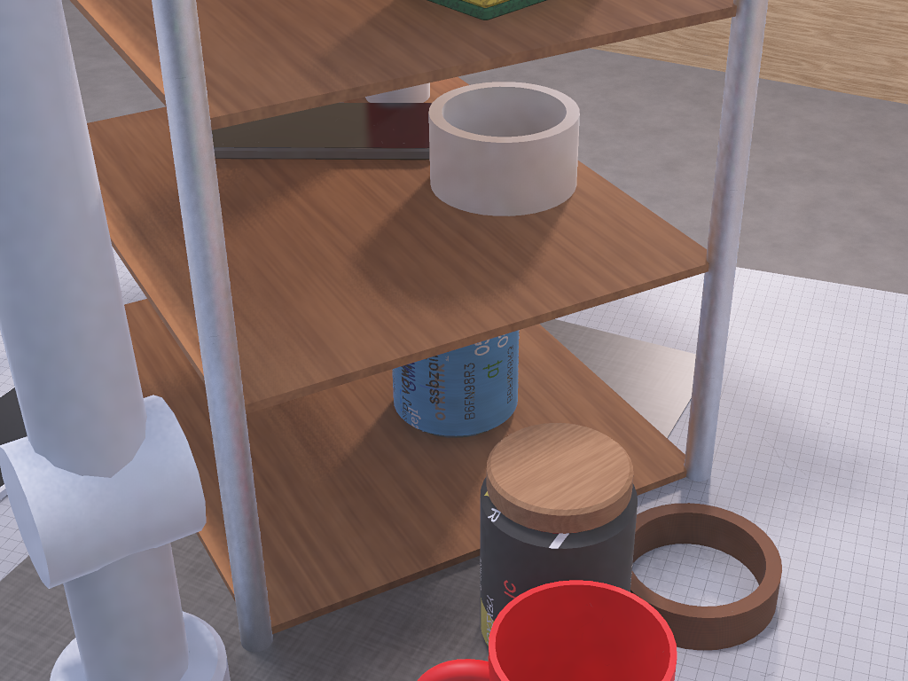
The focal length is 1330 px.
(1) Quick one: the jar located at (x=554, y=513) nearer the lens than the phone located at (x=332, y=134)? Write 1 for yes and 0 for no.
Solution: 1
(2) How far into the scene is point (x=448, y=444), counting from the camera in cm?
Solution: Approximately 85.4 cm.
(3) As seen in the photo, which lies farther from the camera: point (x=673, y=134) or point (x=577, y=283)?
Solution: Point (x=673, y=134).
(4) Where along the depth axis is point (x=301, y=525), counting from the camera in cm?
Solution: Approximately 79.0 cm.
